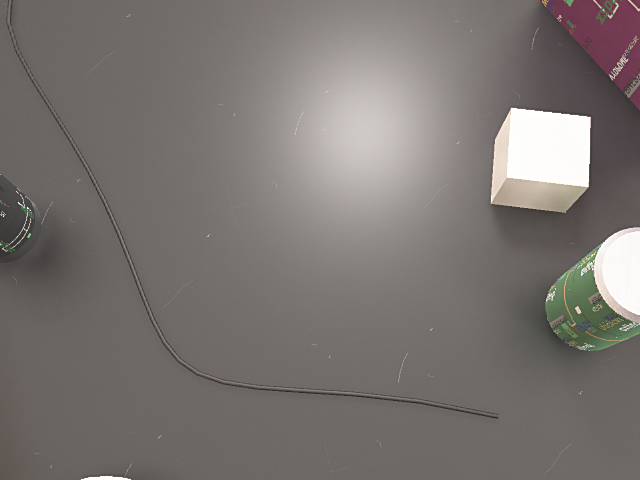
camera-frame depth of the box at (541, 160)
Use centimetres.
Roughly 57.0 centimeters.
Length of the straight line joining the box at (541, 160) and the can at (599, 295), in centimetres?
Roughly 13.2 centimeters.
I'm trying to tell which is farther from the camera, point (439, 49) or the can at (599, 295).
Point (439, 49).
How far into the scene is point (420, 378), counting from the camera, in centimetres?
Roughly 58.2 centimeters.
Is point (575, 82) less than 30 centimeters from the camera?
No.
